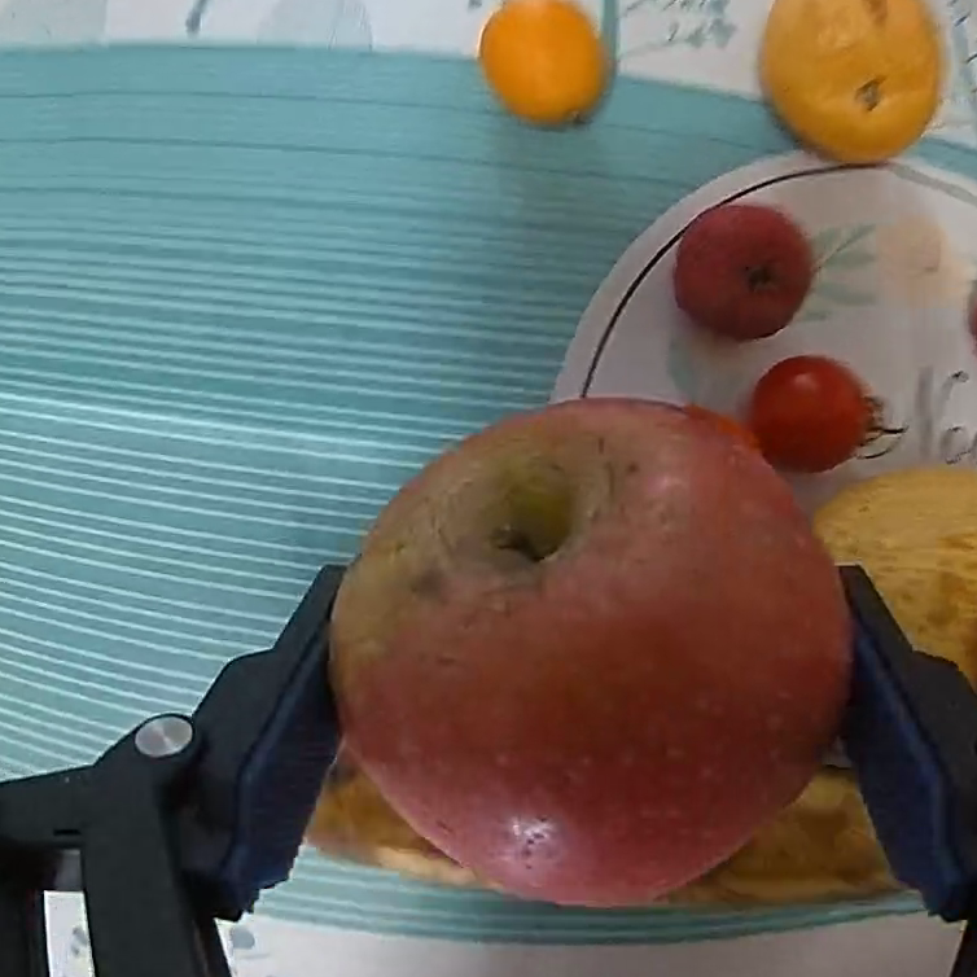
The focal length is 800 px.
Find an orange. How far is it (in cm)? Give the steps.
Position in the image: (538, 47)
Edge pixels: (484, 77), (599, 38)
Size in pixels = √((599 − 484)² + (77 − 38)²) = 121 px
Actual size ≈ 3.0 cm
Depth = focal length × actual size ÷ size in pixels = 800 × 3.0 ÷ 121 = 19.8 cm
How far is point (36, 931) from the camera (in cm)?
5.5
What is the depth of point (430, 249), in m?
0.19
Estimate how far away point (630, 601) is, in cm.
8.1
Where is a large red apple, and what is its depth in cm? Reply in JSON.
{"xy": [596, 625], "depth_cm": 7.9}
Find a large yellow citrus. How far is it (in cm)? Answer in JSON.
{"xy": [848, 52], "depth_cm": 17.6}
